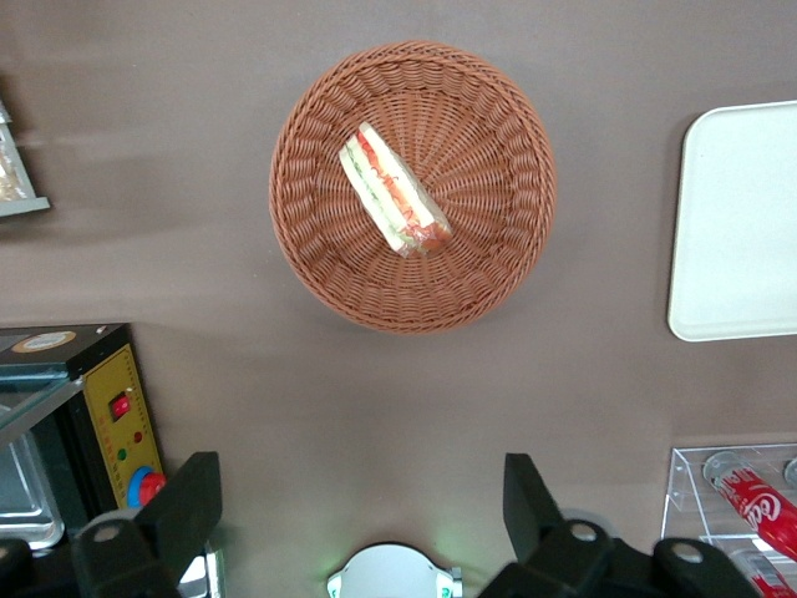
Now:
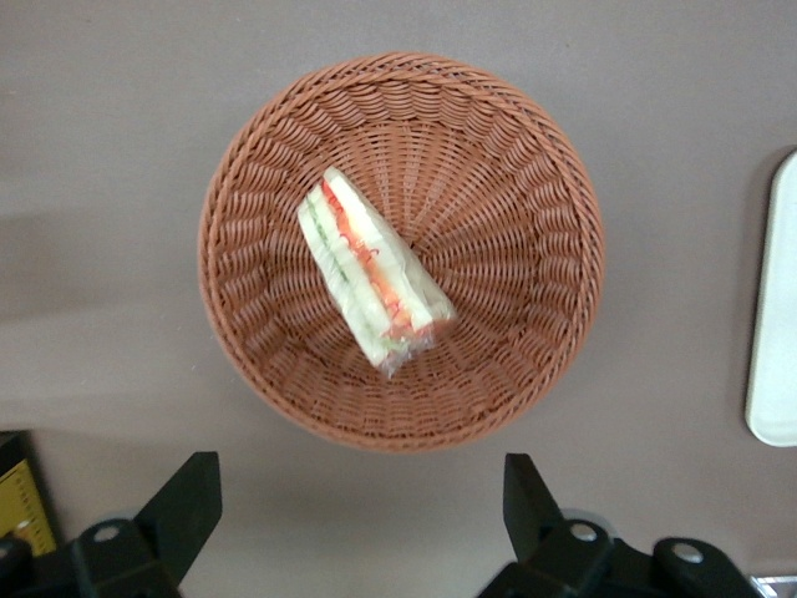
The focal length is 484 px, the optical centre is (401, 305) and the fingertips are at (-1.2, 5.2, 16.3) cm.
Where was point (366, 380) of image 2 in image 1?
[384, 285]
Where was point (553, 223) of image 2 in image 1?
[522, 166]
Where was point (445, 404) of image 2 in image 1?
[442, 301]
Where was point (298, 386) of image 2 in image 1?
[335, 285]
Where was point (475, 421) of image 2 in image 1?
[463, 311]
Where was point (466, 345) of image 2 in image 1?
[458, 258]
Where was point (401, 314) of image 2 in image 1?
[413, 217]
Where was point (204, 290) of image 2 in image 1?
[273, 209]
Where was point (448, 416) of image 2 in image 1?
[445, 309]
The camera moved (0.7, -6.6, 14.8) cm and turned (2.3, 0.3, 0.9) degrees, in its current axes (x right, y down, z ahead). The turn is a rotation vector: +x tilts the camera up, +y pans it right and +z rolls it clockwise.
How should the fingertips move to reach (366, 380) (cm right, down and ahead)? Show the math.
Same point in image 1: (384, 285)
Lens distortion: small
With the camera's turn undone = (384, 285) rotated by (-2.3, -0.3, -0.9) degrees = (381, 305)
Disparity in y = 305 - 380 = -75 px
Pixels from centre = 305 - 305 = 0 px
Depth = (focal length * move down - pixels from centre * move ahead) / disparity = (484 * (-6.6) - 0 * 14.8) / (-75) = (-3194.4 - 0) / (-75) = -3194.4 / (-75) = 42.6 cm
Right of the camera = (x - centre x) * depth / focal length = (366 - 401) * 42.6 / 484 = -3.1 cm
Down from the camera = (y - centre y) * depth / focal length = (380 - 305) * 42.6 / 484 = 6.6 cm
From the fingertips = (right, down, depth) - fingertips = (-3.1, 6.6, 42.6) - (-1.2, 5.2, 16.3) = (-1.9, 1.4, 26.3) cm
Would closing now pinch that exact spot? no
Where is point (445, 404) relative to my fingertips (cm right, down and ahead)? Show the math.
Same point in image 1: (442, 301)
Lens distortion: small
With the camera's turn undone = (442, 301) rotated by (-2.3, -0.3, -0.9) degrees = (440, 320)
Disparity in y = 320 - 404 = -84 px
Pixels from centre = 320 - 305 = 15 px
Depth = (focal length * move down - pixels from centre * move ahead) / disparity = (484 * (-6.6) - 15 * 14.8) / (-84) = (-3194.4 - 222) / (-84) = -3416.4 / (-84) = 40.7 cm
Right of the camera = (x - centre x) * depth / focal length = (445 - 401) * 40.7 / 484 = 3.7 cm
Down from the camera = (y - centre y) * depth / focal length = (404 - 305) * 40.7 / 484 = 8.3 cm
From the fingertips = (right, down, depth) - fingertips = (3.7, 8.3, 40.7) - (-1.2, 5.2, 16.3) = (4.9, 3.1, 24.4) cm
Would closing now pinch that exact spot? no
